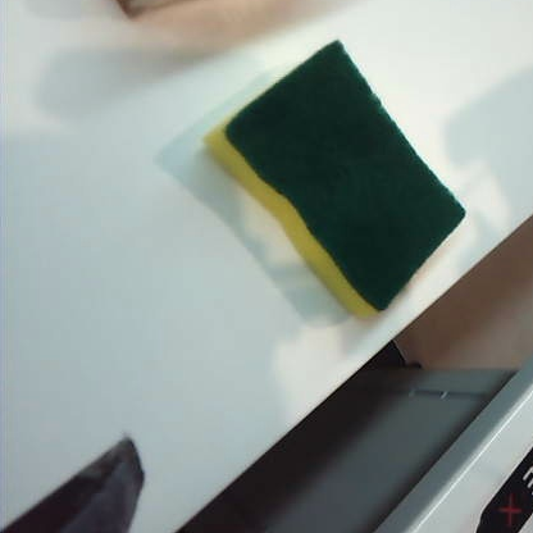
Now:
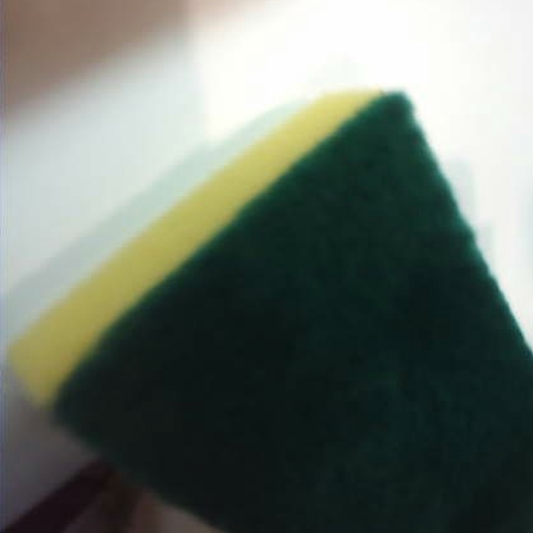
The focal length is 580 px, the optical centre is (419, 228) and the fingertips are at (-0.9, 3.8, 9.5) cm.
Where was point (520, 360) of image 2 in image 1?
[417, 164]
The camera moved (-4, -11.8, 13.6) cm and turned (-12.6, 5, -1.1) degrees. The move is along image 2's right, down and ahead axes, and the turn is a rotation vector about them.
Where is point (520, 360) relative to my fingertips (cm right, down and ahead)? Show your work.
Same point in image 1: (417, 164)
Lens distortion: small
Without the rotation = (417, 164) rotated by (12.6, -5, 1.1) degrees = (367, 28)
Shift in y = 28 - 360 = -332 px
Pixels from centre = 28 - 228 = -200 px
Depth = (focal length * move down - pixels from centre * move ahead) / shift = (580 * (-11.8) - (-200) * 13.6) / (-332) = (-6844 - (-2720)) / (-332) = -4124 / (-332) = 12.4 cm
Right of the camera = (x - centre x) * depth / focal length = (520 - 419) * 12.4 / 580 = 2.2 cm
Down from the camera = (y - centre y) * depth / focal length = (360 - 228) * 12.4 / 580 = 2.8 cm
Offset = (right, down, depth) - fingertips = (2.2, 2.8, 12.4) - (-0.9, 3.8, 9.5) = (3.1, -1.0, 2.9) cm
Between the fingers? no
